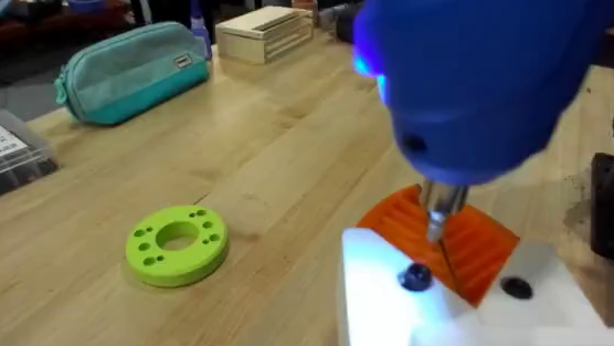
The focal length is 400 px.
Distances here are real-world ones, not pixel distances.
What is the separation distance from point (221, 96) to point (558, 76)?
61.7cm

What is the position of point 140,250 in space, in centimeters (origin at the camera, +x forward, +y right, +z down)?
(36.0, -14.7, 6.8)

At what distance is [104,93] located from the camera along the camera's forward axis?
0.555 metres

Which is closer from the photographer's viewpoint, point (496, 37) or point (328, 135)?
point (496, 37)

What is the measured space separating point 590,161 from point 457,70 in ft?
1.833

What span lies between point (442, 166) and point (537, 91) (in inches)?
0.92

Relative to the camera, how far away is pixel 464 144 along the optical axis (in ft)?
0.259

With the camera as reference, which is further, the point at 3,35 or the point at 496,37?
the point at 3,35

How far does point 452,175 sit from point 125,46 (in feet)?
1.946

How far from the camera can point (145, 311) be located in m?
0.329

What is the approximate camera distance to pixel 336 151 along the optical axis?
1.720ft

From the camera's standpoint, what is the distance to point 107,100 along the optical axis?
0.557 metres

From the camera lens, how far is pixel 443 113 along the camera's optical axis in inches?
3.01

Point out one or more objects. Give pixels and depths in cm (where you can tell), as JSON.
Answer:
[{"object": "teal zip pouch", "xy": [135, 71], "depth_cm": 59.4}, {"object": "bright green ring-shaped disc", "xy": [177, 243]}]

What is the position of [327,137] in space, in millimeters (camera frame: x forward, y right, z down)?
(553, 28, -48)

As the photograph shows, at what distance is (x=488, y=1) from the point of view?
0.208 ft

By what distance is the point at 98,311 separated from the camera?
1.079 feet

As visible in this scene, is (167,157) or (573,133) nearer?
(167,157)
